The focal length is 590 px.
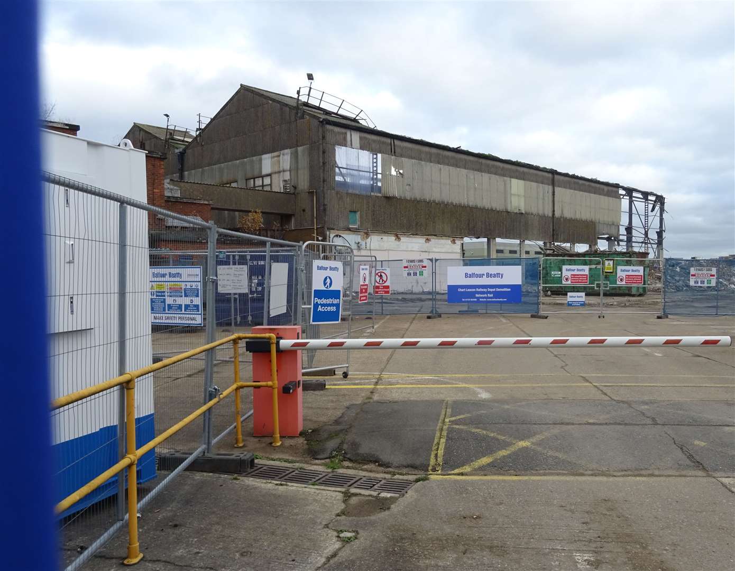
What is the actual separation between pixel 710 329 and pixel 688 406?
428 inches

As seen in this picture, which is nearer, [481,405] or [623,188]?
[481,405]

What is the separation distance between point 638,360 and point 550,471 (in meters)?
7.09

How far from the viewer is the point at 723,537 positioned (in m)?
4.08

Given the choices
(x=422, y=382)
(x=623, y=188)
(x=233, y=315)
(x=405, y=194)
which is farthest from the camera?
(x=623, y=188)

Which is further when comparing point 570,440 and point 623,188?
point 623,188

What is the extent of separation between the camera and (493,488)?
200 inches

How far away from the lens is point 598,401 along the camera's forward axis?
8.07 meters

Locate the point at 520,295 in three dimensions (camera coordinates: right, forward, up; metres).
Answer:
(5.19, 20.16, -0.35)

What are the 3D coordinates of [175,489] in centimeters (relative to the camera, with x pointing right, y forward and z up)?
(-163, 505, -174)

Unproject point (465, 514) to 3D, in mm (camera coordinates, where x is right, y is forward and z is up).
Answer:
(746, 4531, -1753)

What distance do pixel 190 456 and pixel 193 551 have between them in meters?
1.46

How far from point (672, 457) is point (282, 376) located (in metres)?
4.04

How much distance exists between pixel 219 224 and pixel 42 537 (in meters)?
36.4

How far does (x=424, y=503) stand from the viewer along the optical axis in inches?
188

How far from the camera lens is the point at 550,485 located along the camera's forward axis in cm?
513

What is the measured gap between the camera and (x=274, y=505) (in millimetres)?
4719

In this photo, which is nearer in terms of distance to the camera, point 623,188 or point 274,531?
point 274,531

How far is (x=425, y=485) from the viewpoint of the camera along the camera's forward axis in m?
5.18

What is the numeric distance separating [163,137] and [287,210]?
16.4 metres

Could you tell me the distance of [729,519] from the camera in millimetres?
4371

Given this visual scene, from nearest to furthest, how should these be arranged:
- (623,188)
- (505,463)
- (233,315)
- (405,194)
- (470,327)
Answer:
(505,463), (233,315), (470,327), (405,194), (623,188)

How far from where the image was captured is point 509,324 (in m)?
18.8
